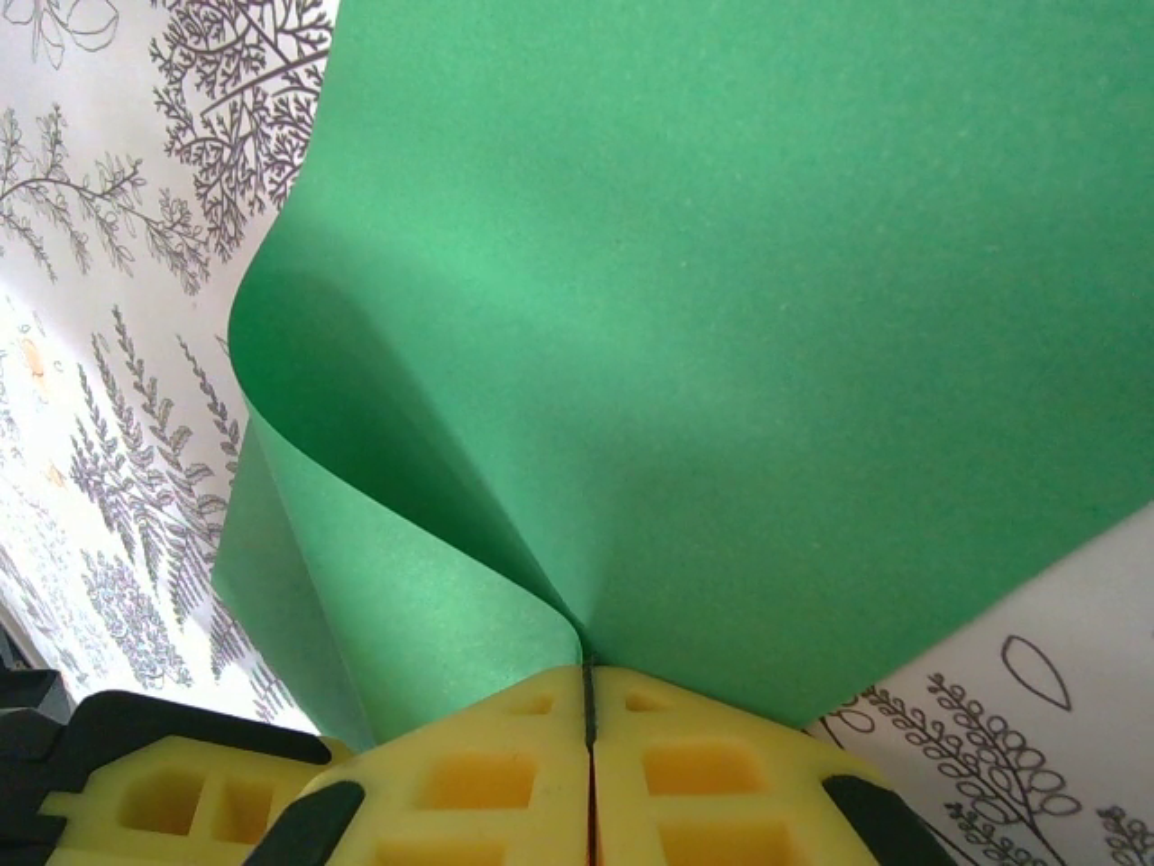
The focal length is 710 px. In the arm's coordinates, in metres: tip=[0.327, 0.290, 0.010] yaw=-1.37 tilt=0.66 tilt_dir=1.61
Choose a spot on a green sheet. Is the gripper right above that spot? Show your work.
Green sheet: at (695, 338)
Where the gripper would land: (594, 697)
Offset right in the image ≈ 0.014 m
Offset up in the image ≈ 0.050 m
Image right, in the arm's axes = (cos(yaw), sin(yaw)) = (cos(-1.37), sin(-1.37)) = (0.199, -0.980)
Image up, in the arm's axes = (-sin(yaw), cos(yaw)) = (0.980, 0.199)
Move = offset right * image right + offset up * image up = 0.014 * (0.199, -0.980) + 0.050 * (0.980, 0.199) = (0.052, -0.004) m
New position = tip + move = (0.327, 0.290) + (0.052, -0.004) = (0.379, 0.286) m
Length of the move = sqrt(0.052^2 + (-0.004)^2) = 0.052 m
Lined up (within 0.02 m)? 0.052 >= 0.02, so no
